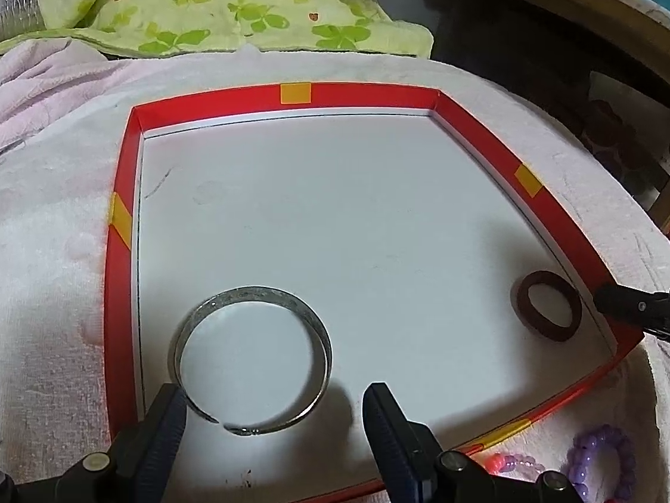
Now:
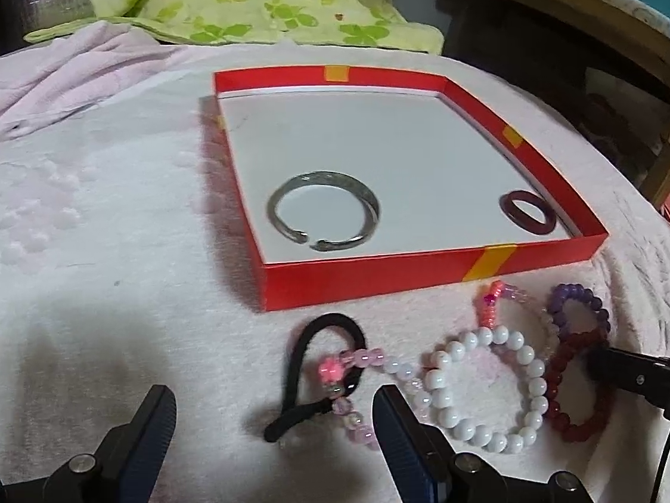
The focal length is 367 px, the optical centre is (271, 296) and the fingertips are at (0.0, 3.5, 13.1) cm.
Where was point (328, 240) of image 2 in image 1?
[245, 425]
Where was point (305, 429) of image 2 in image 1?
out of view
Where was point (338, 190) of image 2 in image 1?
[278, 309]
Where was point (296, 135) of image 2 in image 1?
[229, 201]
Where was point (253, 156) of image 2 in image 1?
[164, 246]
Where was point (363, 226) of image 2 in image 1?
[308, 380]
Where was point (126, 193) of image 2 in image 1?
[12, 301]
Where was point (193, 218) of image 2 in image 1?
[81, 350]
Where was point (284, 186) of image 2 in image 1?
[194, 315]
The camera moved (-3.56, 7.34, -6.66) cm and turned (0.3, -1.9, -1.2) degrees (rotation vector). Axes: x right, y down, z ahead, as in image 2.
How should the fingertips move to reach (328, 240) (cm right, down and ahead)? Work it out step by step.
Same point in image 1: (245, 425)
Lens distortion: small
With the camera's turn undone = (245, 425) rotated by (-0.3, 1.9, 1.2) degrees = (254, 426)
Disparity in y = 426 - 240 = 186 px
Pixels from centre = 426 - 296 = 130 px
Depth = (focal length * move down - pixels from centre * move ahead) / disparity = (367 * 7.34 - 130 * (-6.66)) / 186 = (2693.78 - (-865.8)) / 186 = 3559.58 / 186 = 19.1 cm
Right of the camera = (x - centre x) * depth / focal length = (328 - 271) * 19.1 / 367 = 3.0 cm
Down from the camera = (y - centre y) * depth / focal length = (240 - 296) * 19.1 / 367 = -2.9 cm
Offset = (right, down, depth) - fingertips = (3.0, -2.9, 19.1) - (0.0, 3.5, 13.1) = (3.0, -6.4, 6.0) cm
Between the fingers? no
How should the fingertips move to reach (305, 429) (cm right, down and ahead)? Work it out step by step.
Same point in image 1: out of view, so can't triangulate
Depth: about 14.2 cm
Right of the camera: about 1.4 cm
Down from the camera: about 5.4 cm
Offset = (right, down, depth) - fingertips = (1.4, 5.4, 14.2) - (0.0, 3.5, 13.1) = (1.4, 1.9, 1.1) cm
Between the fingers? no
